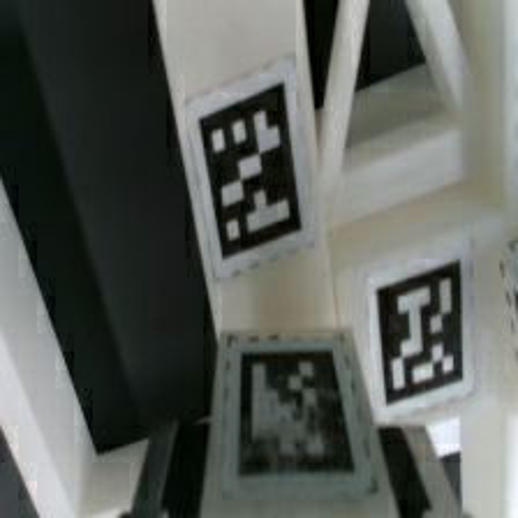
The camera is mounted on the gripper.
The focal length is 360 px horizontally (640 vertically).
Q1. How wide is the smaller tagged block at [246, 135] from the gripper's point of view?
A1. approx. 2.5 cm

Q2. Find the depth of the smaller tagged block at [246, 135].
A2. approx. 8.2 cm

